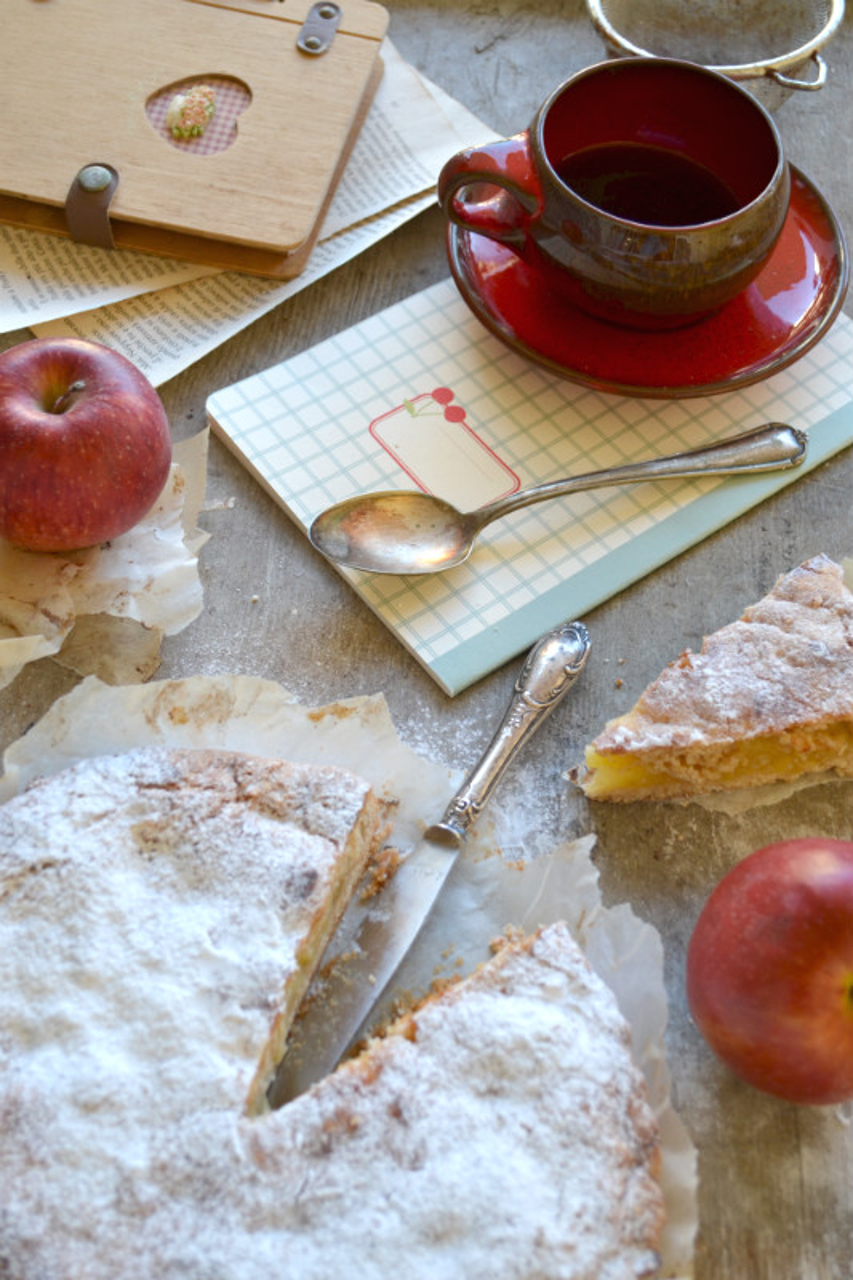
The true width of the red ceramic cup is 3.7 inches.
The real width of the heart-shaped cutout in board is roughly 1.6 inches.
Taking its longest dimension, the silver spoon measures about 6.8 inches.
In the depth comparison of the red ceramic cup and the silver knife, the closer one is the silver knife.
Physically, the red saucer is about 5.1 inches in length.
Measured end to end, the spoon handle at (674, 464) is approximately 4.8 inches.
